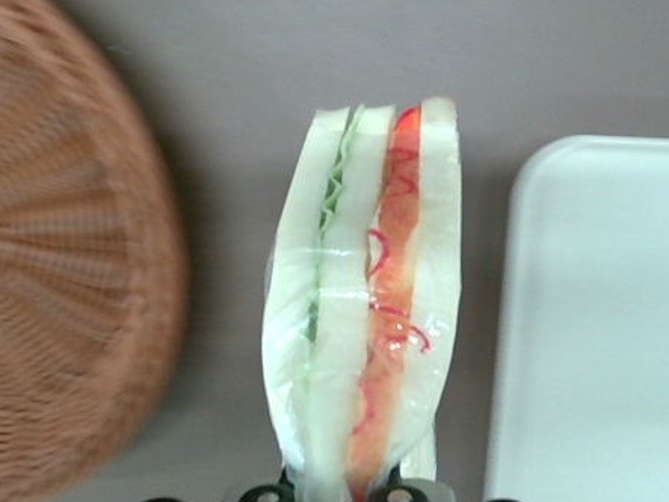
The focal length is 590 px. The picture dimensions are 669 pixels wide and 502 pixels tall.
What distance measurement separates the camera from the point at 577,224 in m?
0.296

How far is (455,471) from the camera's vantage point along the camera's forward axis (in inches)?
13.47

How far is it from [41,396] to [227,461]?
0.111m

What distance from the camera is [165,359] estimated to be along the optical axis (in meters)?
0.287

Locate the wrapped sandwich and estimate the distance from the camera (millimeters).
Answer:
(366, 301), 132 millimeters

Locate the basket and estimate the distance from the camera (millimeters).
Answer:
(14, 241), 324 millimeters

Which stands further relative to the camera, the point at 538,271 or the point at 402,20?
the point at 538,271

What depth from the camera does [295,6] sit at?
28.9 cm

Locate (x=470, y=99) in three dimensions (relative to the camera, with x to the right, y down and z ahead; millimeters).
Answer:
(68, -76, 289)

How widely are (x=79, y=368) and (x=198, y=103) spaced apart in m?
0.160

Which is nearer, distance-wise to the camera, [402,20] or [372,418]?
[372,418]

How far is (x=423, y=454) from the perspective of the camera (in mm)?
137

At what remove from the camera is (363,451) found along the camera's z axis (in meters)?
0.124

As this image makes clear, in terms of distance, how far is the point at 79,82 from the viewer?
0.251 m

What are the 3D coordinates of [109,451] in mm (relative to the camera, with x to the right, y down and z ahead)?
(-113, 101, 305)

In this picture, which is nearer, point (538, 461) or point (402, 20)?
point (402, 20)

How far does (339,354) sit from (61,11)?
0.852ft

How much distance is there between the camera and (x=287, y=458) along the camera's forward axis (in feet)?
0.420

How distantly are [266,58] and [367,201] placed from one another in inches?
6.95
